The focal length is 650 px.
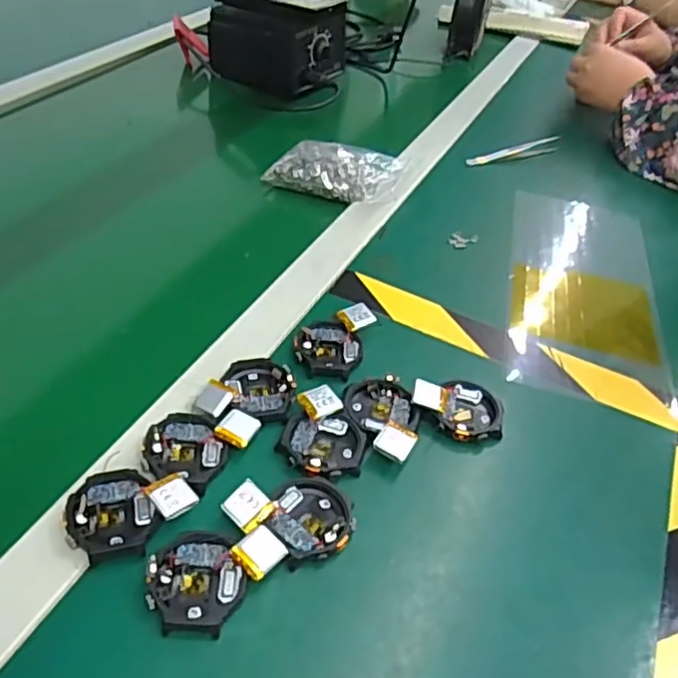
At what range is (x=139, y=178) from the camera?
0.96 metres

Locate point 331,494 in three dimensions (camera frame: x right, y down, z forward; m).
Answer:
(-0.004, 0.090, 0.381)

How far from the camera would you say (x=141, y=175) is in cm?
95.7

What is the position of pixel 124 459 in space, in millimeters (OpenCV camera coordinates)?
(-124, 70, 378)

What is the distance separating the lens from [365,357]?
476 mm

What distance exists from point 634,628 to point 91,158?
0.86m

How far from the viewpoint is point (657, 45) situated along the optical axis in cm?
95.2

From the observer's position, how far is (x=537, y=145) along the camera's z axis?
2.556 feet

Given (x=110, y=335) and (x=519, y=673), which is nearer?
(x=519, y=673)

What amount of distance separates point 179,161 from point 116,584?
774mm

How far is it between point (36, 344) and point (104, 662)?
2.182 ft

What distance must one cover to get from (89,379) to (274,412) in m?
0.59

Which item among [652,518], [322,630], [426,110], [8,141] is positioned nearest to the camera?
[322,630]

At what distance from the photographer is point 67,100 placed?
87.9 centimetres

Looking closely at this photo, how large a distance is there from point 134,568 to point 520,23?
4.093ft

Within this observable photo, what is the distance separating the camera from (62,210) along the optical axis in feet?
2.95

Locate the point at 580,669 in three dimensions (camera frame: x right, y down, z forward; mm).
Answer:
(120, 164, 324)

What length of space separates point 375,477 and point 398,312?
0.534 ft

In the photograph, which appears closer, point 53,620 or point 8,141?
point 53,620

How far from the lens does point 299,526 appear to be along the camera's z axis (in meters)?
0.36

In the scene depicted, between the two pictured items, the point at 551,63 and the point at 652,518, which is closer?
the point at 652,518

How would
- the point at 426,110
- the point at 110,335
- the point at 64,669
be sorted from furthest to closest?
the point at 426,110
the point at 110,335
the point at 64,669

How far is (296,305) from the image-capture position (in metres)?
0.51
